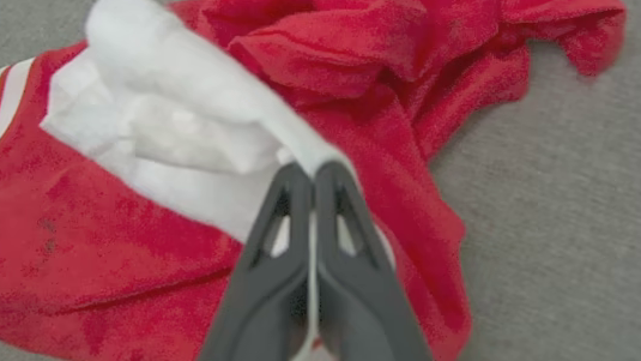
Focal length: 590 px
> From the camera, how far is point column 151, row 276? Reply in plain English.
191 mm, roughly.
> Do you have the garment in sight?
yes
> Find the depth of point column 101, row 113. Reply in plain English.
151 mm or so.
